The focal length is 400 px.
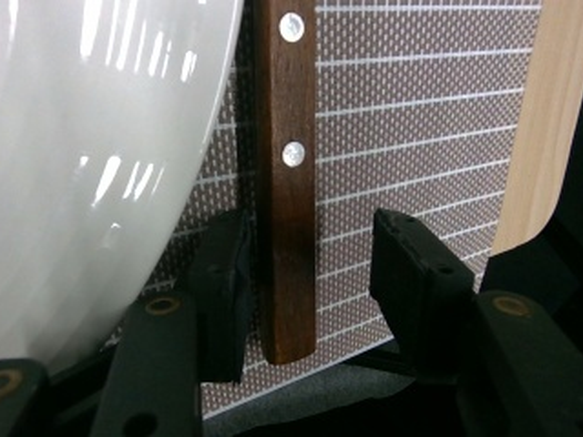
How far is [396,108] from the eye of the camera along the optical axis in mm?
118

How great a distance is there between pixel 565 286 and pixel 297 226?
0.788 m

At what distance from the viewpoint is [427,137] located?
5.02 inches

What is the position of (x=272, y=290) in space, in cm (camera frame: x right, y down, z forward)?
(-0.4, 1.6, 8.9)

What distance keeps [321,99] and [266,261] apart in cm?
4.7

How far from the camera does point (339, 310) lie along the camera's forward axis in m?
0.137

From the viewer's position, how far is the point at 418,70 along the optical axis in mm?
117

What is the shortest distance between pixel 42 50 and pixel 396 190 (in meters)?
0.105

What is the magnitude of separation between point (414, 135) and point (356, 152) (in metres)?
0.022

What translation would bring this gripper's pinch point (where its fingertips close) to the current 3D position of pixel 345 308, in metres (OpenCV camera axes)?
(0.014, 0.025, 0.025)

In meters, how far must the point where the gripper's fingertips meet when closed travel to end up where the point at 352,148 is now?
0.030

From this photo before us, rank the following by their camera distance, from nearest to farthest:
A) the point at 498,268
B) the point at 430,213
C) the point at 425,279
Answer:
the point at 425,279 → the point at 430,213 → the point at 498,268

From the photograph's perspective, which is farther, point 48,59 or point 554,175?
point 554,175

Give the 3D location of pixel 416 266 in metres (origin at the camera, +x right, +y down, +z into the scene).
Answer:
(0.024, 0.009, 0.076)

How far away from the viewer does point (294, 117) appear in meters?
0.078

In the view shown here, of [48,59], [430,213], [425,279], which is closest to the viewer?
[48,59]

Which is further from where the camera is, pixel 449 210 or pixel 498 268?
pixel 498 268

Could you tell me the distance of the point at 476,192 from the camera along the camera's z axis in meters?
0.149

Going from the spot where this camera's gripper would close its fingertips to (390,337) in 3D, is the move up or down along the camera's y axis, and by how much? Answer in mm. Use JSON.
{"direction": "down", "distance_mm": 41}

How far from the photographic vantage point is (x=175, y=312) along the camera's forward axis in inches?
2.40

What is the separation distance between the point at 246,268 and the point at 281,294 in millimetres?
14

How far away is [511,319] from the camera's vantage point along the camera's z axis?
0.065 meters

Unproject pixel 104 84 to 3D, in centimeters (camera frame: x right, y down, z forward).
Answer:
(-2.5, -1.8, 5.1)

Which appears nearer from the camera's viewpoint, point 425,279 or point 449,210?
point 425,279

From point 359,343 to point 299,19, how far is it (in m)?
0.116

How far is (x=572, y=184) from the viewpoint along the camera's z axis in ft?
1.950

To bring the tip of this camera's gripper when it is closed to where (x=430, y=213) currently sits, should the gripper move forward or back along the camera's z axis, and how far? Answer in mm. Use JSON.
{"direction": "forward", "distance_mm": 29}
